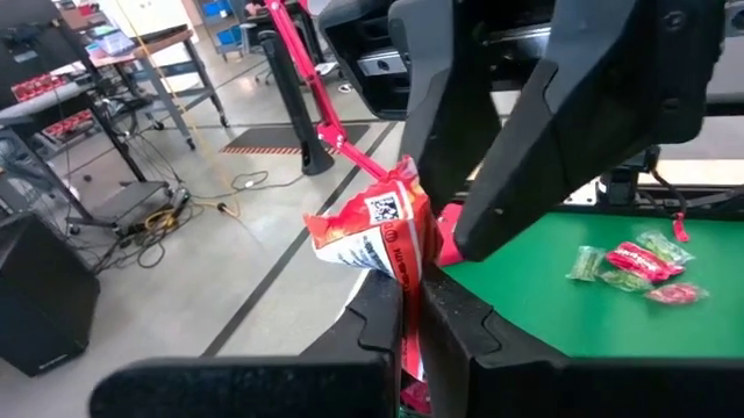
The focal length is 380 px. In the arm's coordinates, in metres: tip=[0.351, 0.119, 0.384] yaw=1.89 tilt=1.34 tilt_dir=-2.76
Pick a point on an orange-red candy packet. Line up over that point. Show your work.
Orange-red candy packet: pixel (378, 226)
Spot straight below the gripper: (410, 278)
Error right in the image ≈ -0.004 m
Error up in the image ≈ -0.002 m
Image right, in the arm's axes = (cos(yaw), sin(yaw)) = (cos(1.89), sin(1.89)) = (-0.314, 0.949)
Image up, in the arm's axes = (-sin(yaw), cos(yaw)) = (-0.949, -0.314)
Move = error right × image right + error up × image up = -0.004 × (-0.314, 0.949) + (-0.002) × (-0.949, -0.314) = (0.003, -0.003) m
New position = tip + move = (0.351, 0.119) + (0.003, -0.003) = (0.354, 0.116) m
Length of the move = √(0.003² + (-0.003)²) = 0.004 m
Lined up already (within 0.02 m)? 0.004 < 0.02, so yes
